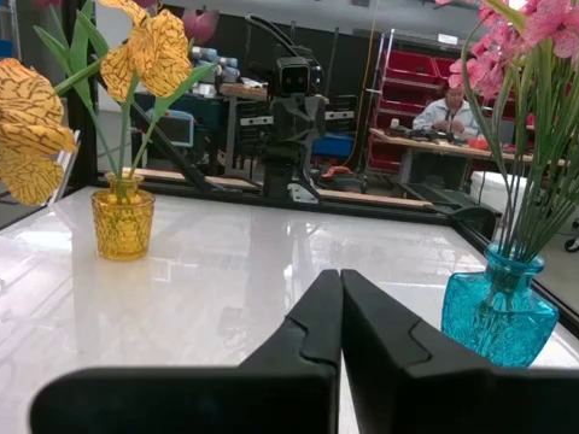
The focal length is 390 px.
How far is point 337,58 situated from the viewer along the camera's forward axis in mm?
4513

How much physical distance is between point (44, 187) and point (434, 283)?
0.50m

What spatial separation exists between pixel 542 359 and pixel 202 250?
0.43 m

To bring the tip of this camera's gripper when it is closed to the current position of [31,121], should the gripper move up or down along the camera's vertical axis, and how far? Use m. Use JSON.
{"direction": "up", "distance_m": 0.036}

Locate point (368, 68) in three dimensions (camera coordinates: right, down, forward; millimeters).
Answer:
(912, -1716, 4450)

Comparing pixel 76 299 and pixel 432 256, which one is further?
pixel 432 256

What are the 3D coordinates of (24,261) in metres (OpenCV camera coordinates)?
(-0.308, 0.051, 0.459)

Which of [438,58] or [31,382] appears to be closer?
[31,382]

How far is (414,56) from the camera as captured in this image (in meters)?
4.34

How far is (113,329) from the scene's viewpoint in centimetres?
36.3

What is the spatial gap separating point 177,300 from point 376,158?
4.29 m

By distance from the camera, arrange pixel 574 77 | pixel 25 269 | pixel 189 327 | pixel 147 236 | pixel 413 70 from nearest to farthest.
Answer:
pixel 574 77
pixel 189 327
pixel 25 269
pixel 147 236
pixel 413 70

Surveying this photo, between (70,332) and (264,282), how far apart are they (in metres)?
0.21

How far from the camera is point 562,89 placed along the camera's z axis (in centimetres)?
23.1

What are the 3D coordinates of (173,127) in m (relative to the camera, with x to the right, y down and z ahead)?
(-0.806, -0.624, 2.726)

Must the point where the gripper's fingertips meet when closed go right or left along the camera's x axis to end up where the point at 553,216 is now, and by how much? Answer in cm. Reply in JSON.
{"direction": "right", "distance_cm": 17.7}

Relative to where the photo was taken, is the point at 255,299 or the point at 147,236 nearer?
the point at 255,299

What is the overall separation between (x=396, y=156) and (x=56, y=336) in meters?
4.38

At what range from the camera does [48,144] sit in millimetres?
70

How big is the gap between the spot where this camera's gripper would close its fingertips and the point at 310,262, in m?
0.45

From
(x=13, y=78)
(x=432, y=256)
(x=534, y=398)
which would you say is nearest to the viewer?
(x=534, y=398)

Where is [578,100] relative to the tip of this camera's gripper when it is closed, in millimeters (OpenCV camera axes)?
(157, -88, 114)

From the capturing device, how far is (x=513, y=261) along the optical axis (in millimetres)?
300

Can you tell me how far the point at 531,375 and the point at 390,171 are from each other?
4.62 m

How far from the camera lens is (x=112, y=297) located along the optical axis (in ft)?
1.34

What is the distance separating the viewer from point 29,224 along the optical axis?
1.810 feet

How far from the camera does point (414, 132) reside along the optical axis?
3402mm
